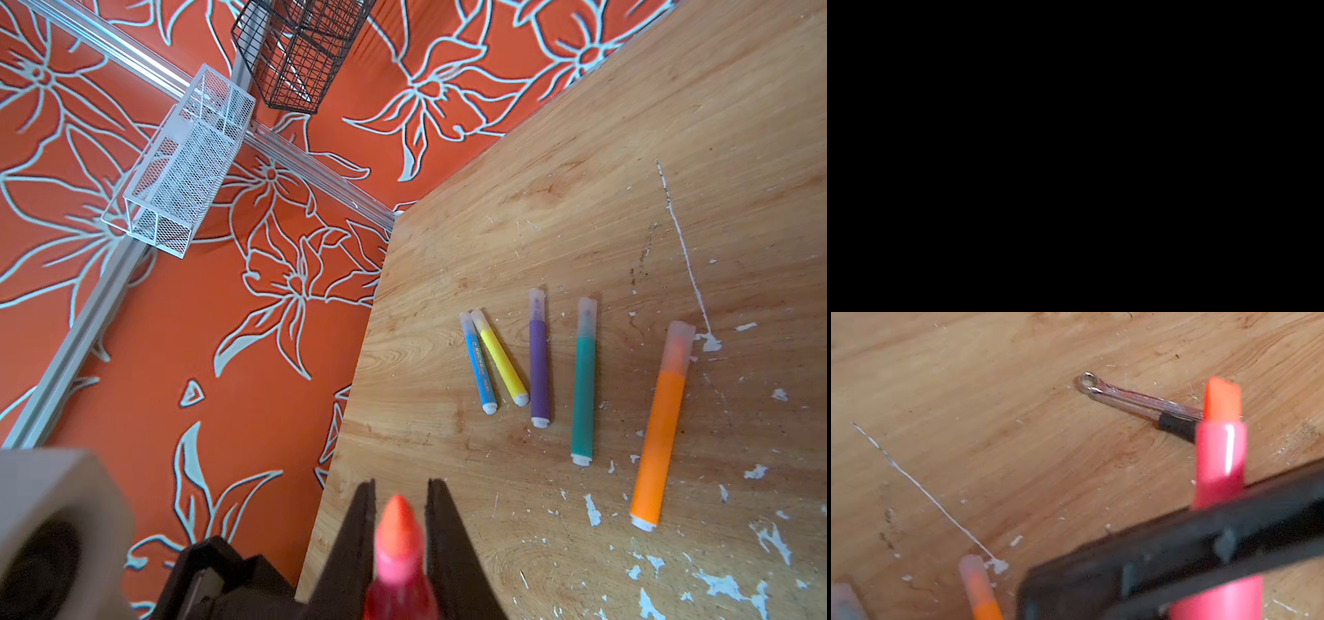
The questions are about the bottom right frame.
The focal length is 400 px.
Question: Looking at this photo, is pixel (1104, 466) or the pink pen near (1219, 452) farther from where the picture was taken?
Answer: pixel (1104, 466)

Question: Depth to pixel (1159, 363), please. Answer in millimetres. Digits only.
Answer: 429

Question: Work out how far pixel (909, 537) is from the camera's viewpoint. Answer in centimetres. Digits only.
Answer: 34.0

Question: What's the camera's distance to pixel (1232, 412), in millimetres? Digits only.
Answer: 64

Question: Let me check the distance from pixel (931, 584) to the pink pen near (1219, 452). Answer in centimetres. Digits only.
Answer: 29.3

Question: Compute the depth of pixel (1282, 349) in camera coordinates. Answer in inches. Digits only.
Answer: 17.2

